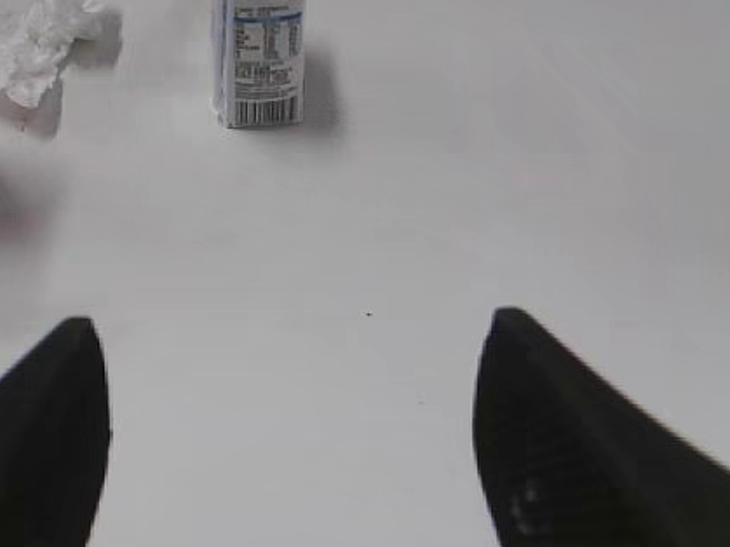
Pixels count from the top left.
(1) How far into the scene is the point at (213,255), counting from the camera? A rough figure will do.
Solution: roughly 38 cm
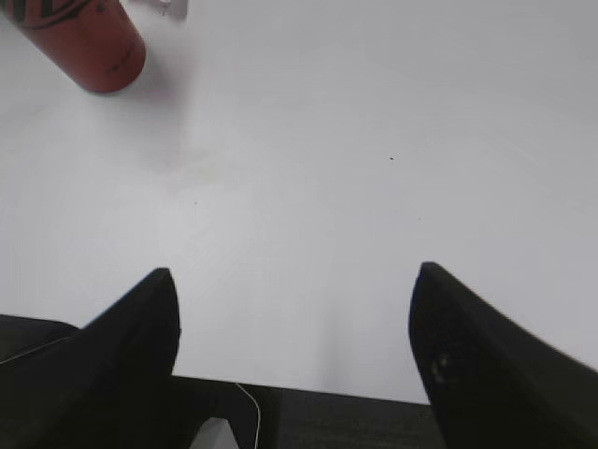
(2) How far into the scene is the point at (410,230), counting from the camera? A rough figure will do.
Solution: roughly 30 cm
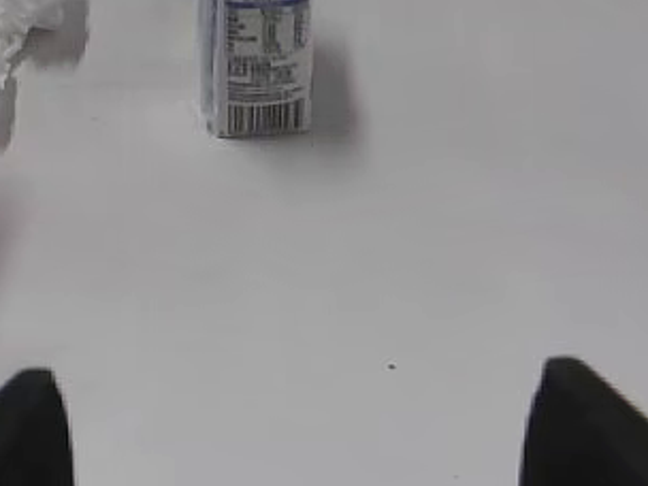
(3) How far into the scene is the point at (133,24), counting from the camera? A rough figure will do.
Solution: roughly 47 cm
